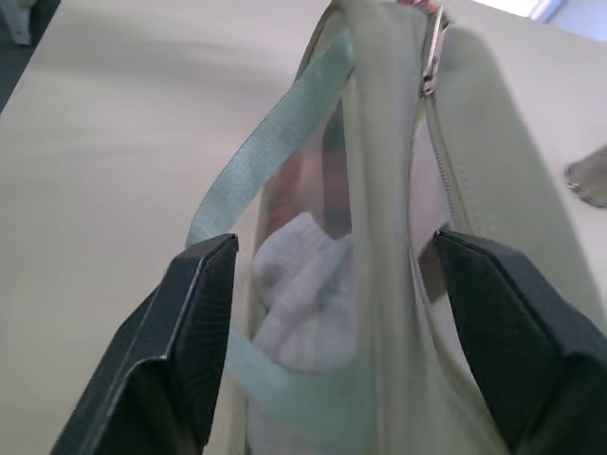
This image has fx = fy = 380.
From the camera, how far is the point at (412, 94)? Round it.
It's about 11 centimetres away.
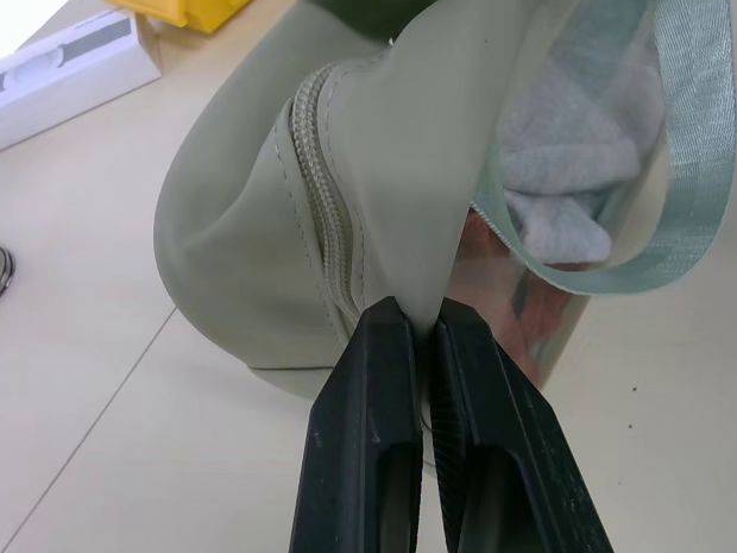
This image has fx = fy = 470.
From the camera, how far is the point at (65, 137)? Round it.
It's about 41 centimetres away.
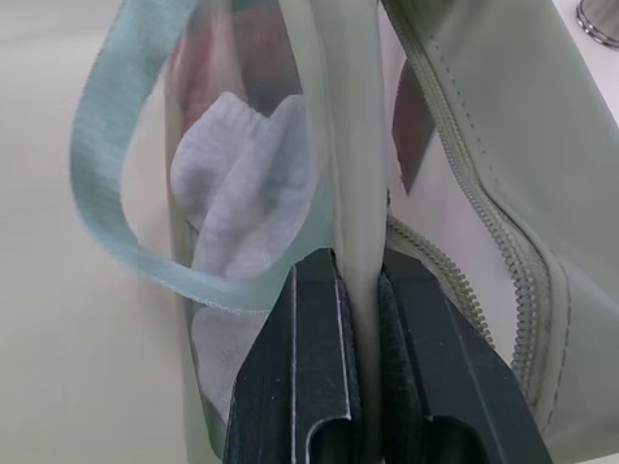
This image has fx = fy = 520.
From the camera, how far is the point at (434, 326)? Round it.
It's about 7 centimetres away.
